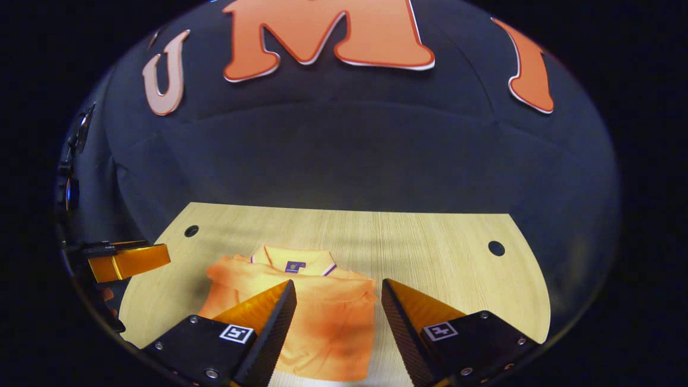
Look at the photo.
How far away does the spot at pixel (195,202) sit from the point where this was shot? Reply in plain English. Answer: I'd estimate 514 millimeters.
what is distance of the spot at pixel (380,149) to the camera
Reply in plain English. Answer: I'd say 339 millimeters.
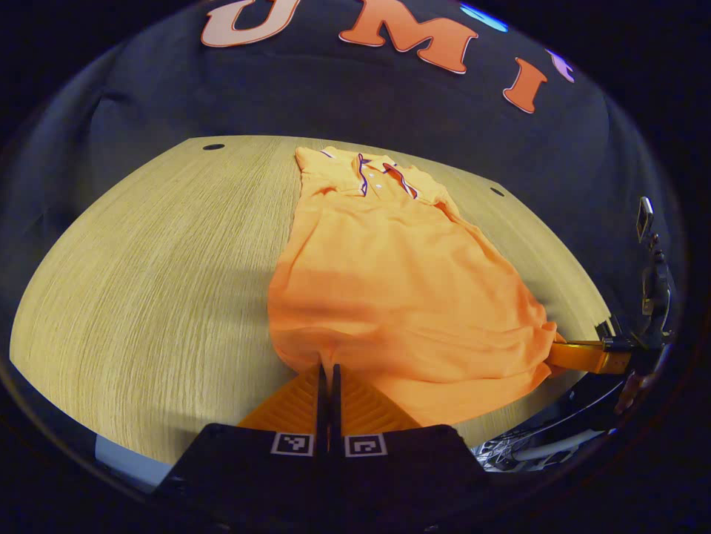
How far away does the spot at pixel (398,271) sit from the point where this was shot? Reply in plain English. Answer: I'd estimate 236 millimeters.
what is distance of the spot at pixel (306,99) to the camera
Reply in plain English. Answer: I'd say 488 millimeters.
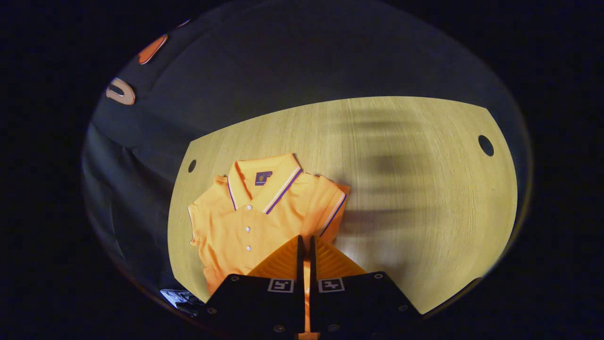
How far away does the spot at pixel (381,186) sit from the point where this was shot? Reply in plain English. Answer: I'd estimate 189 millimeters.
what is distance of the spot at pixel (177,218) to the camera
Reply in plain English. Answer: I'd say 357 millimeters.
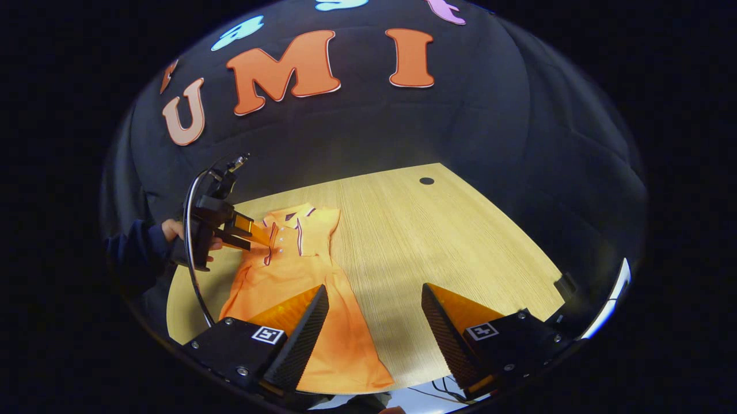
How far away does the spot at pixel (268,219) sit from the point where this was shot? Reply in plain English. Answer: I'd estimate 497 millimeters.
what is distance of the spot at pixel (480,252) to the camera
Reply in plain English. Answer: I'd say 335 millimeters.
